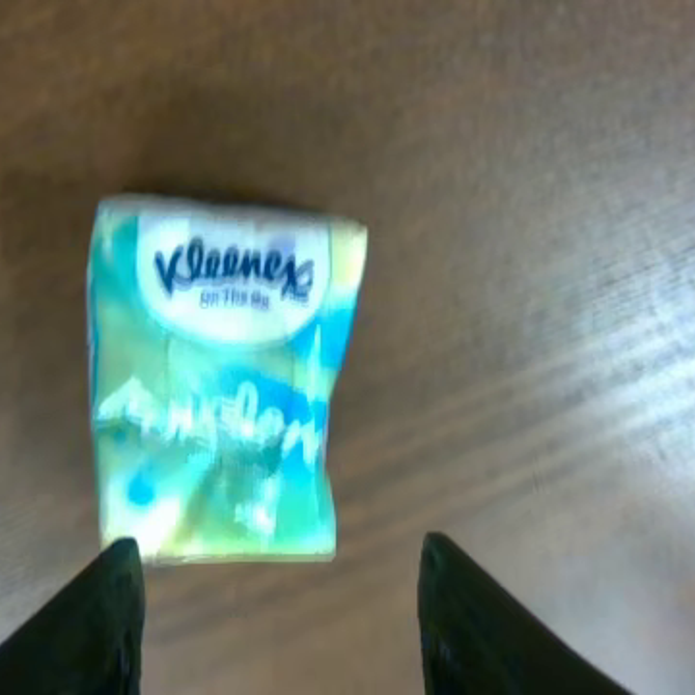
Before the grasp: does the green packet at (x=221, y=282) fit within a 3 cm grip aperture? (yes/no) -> no
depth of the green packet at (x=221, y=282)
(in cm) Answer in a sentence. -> I'd say 11.6 cm.
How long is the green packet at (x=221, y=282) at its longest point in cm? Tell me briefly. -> Roughly 7.3 cm.
